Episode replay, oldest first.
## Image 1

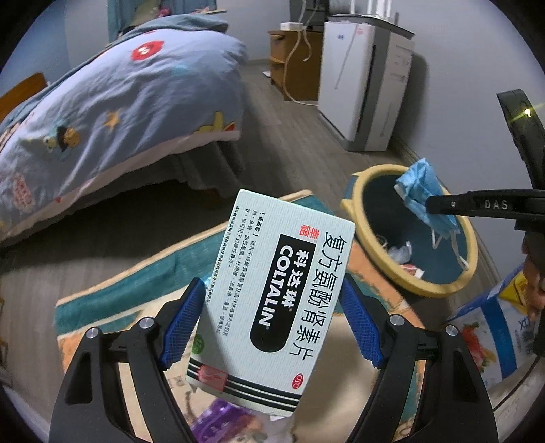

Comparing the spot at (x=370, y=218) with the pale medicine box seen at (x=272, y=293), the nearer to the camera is the pale medicine box seen at (x=272, y=293).
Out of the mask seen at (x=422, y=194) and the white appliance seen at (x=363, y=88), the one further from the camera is the white appliance.
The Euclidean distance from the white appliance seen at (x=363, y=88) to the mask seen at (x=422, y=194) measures 663 mm.
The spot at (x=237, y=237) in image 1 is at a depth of 112 mm.
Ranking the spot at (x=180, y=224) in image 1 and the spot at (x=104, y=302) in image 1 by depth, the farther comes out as the spot at (x=180, y=224) in image 1.
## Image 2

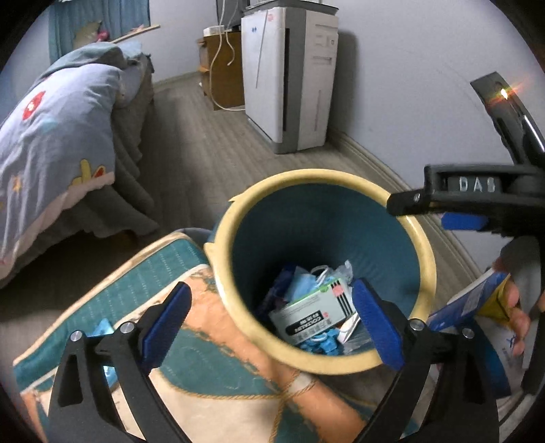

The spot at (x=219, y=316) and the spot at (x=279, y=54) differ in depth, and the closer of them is the spot at (x=219, y=316).
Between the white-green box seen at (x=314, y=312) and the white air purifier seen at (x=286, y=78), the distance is 663 mm.
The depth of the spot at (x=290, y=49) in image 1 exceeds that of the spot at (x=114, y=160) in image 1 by 578 mm.
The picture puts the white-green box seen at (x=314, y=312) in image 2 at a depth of 308 mm.
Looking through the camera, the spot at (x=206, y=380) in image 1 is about 94 mm away.
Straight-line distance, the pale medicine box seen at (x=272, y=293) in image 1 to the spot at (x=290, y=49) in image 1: 1356 mm.
